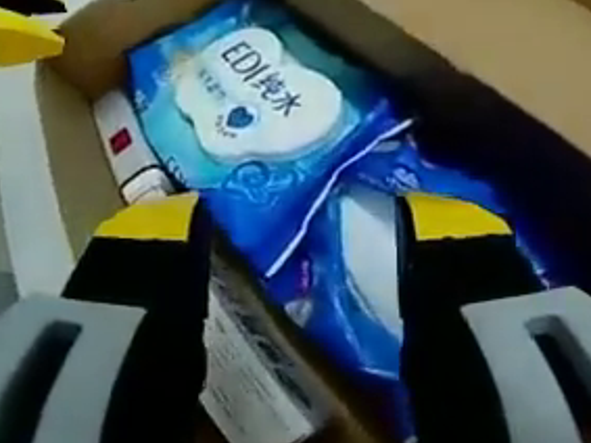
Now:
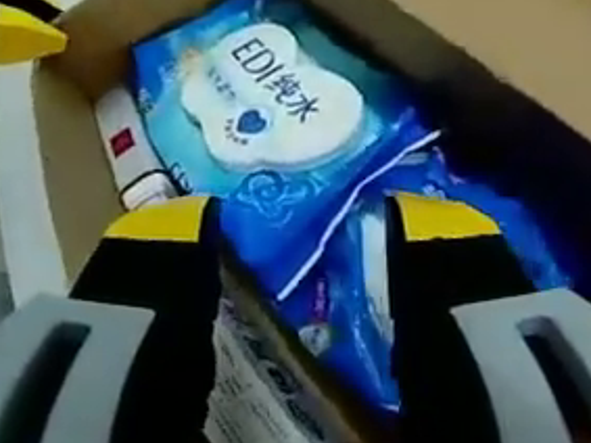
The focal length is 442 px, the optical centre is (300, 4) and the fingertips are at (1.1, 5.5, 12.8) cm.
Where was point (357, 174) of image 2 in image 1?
[336, 161]
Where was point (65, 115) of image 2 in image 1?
[65, 118]
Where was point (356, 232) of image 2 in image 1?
[335, 213]
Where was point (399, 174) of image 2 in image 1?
[374, 160]
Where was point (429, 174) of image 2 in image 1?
[399, 158]
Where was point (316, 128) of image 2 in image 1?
[299, 121]
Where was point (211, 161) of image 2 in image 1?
[203, 155]
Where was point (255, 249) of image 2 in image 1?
[245, 234]
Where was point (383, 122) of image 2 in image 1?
[359, 114]
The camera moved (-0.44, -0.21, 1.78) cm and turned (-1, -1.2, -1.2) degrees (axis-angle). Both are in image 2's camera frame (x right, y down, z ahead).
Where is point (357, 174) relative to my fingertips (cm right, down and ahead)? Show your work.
In image 1: (336, 161)
Lens distortion: too large to triangulate
Estimated depth ≈ 15.5 cm
Right of the camera ≈ 2.1 cm
Down from the camera ≈ 6.3 cm
Offset = (right, down, depth) − fingertips = (2.1, 6.3, 15.5) − (1.1, 5.5, 12.8) = (1.0, 0.8, 2.7) cm
Between the fingers? no
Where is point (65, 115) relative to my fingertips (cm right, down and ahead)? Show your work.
In image 1: (65, 118)
Lens distortion: too large to triangulate
Estimated depth ≈ 20.4 cm
Right of the camera ≈ -12.4 cm
Down from the camera ≈ 5.9 cm
Offset = (right, down, depth) − fingertips = (-12.4, 5.9, 20.4) − (1.1, 5.5, 12.8) = (-13.5, 0.4, 7.6) cm
Between the fingers? no
